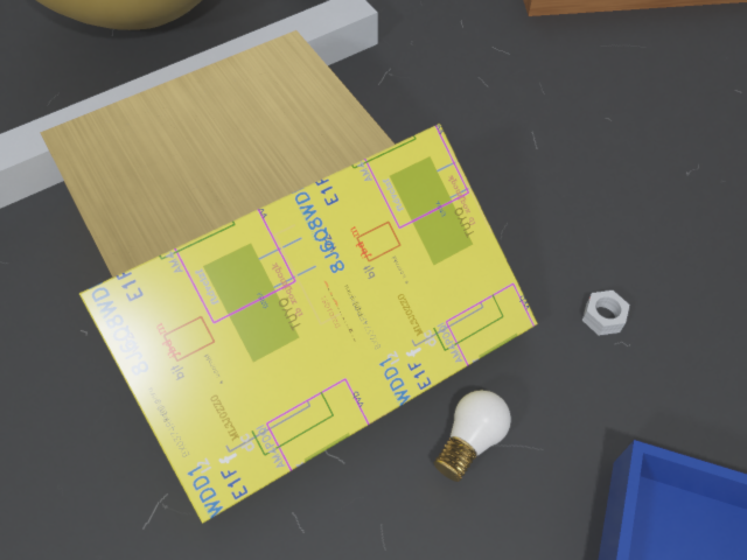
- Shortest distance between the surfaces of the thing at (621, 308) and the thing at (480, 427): 2.2 inches
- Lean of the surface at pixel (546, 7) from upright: 0°
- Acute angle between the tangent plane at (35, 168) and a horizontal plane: 90°
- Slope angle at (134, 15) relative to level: 57°
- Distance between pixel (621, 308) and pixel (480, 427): 3.4 inches
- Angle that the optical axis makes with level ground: 58°
